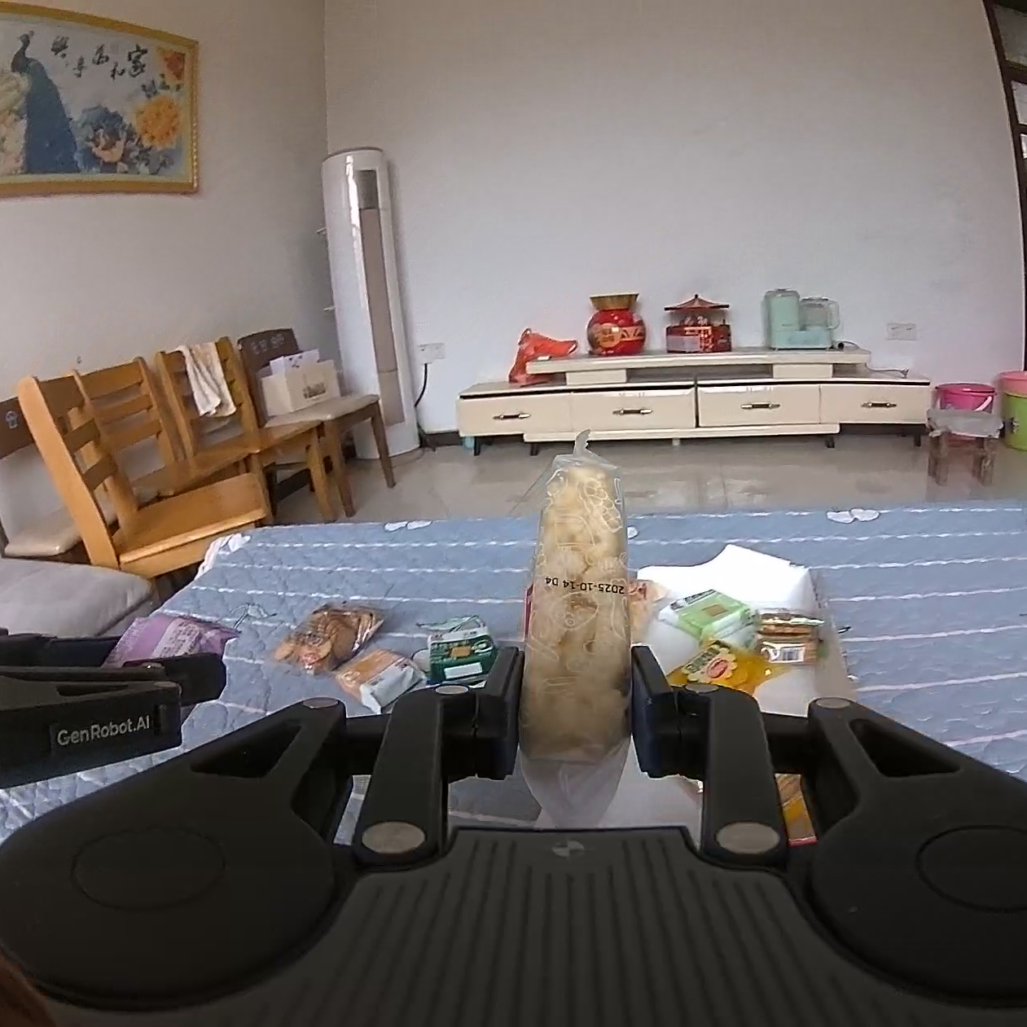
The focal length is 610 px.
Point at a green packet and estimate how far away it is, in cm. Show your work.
Location: (461, 648)
Edge pixels: (428, 656), (494, 644)
Span in pixels = √((494 - 428)² + (656 - 644)²) = 67 px
True span ≈ 5.2 cm
Distance from the camera = focal length × true span / span in pixels = 610 × 5.2 / 67 = 47.3 cm
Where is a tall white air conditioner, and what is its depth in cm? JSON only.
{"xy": [357, 177], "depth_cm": 235.9}
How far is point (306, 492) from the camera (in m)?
2.408
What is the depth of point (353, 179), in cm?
234.3
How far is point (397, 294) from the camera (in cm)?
271.4
